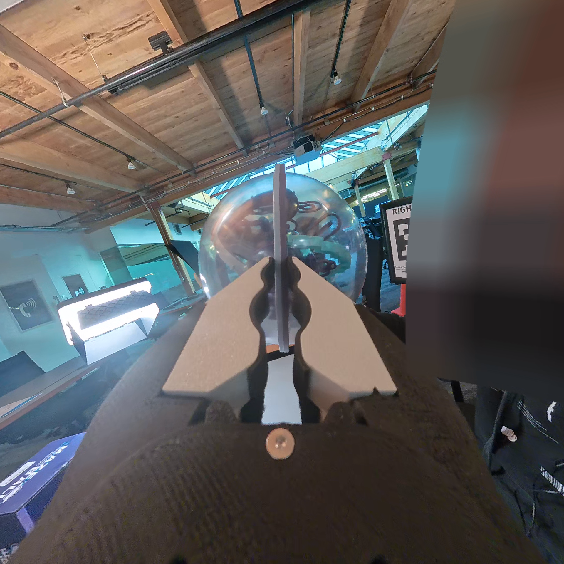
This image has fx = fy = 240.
Given the spot at pixel (x=339, y=86) and the spot at pixel (x=18, y=41), return the one farther from the camera. Answer: The spot at pixel (x=339, y=86) is more distant.
Where along the depth axis is the spot at pixel (x=95, y=389), counting from the camera? Give it in meters. Answer: Roughly 2.11 m.
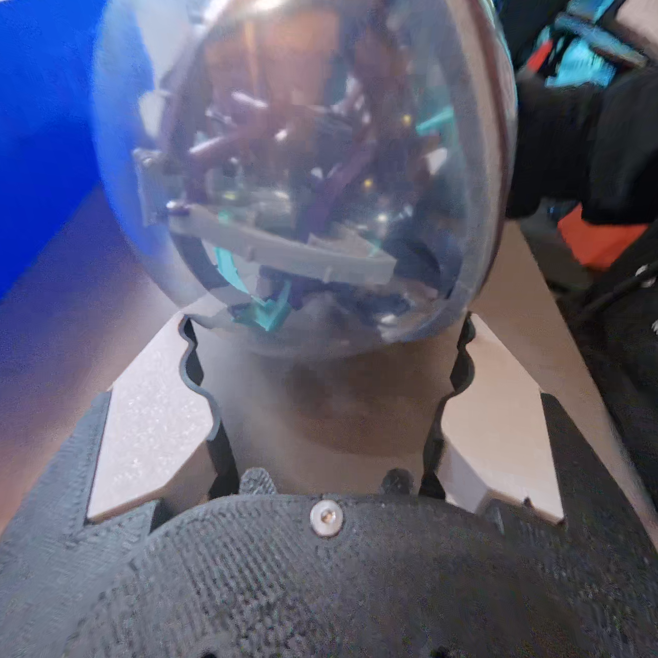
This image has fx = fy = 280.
Given the spot at pixel (x=624, y=142) and the spot at pixel (x=402, y=207), return the one farther from the camera. Answer: The spot at pixel (x=624, y=142) is more distant.
Where along the depth axis is the spot at pixel (x=197, y=140), counting from the camera? Give it in meters. Answer: Roughly 0.07 m.
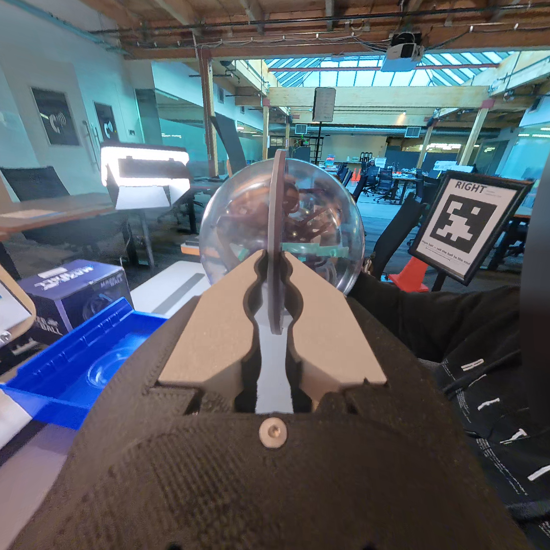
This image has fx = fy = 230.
Given the spot at pixel (x=116, y=52) and the spot at pixel (x=37, y=44), return the one farther from the camera. Answer: The spot at pixel (x=116, y=52) is more distant.
Where along the depth axis is the spot at pixel (x=12, y=111), counting from the camera? Give it in meters. Answer: Roughly 3.44 m.
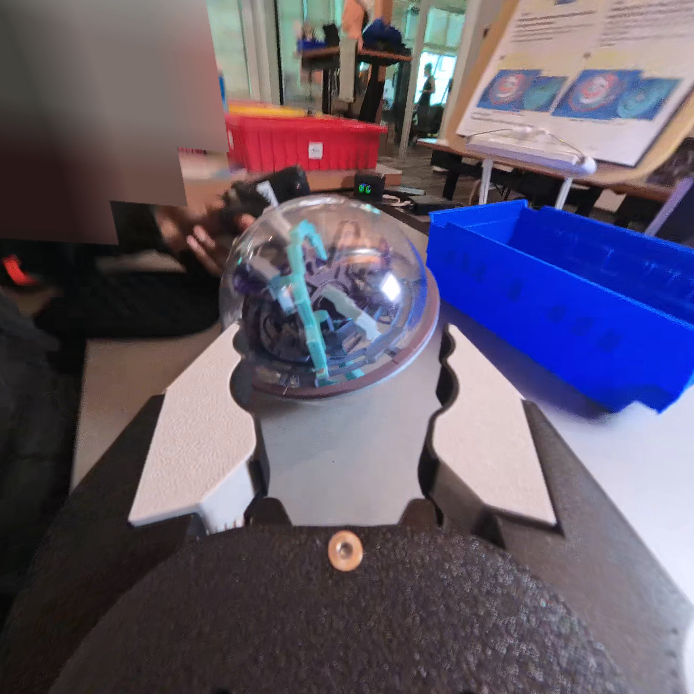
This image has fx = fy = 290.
Given the spot at pixel (x=550, y=269) and the spot at pixel (x=326, y=672), return the one farther from the camera. Answer: The spot at pixel (x=550, y=269) is more distant.
Where along the depth axis is the spot at pixel (x=417, y=245), counting from the camera? Give it in meters. Answer: Roughly 0.55 m.
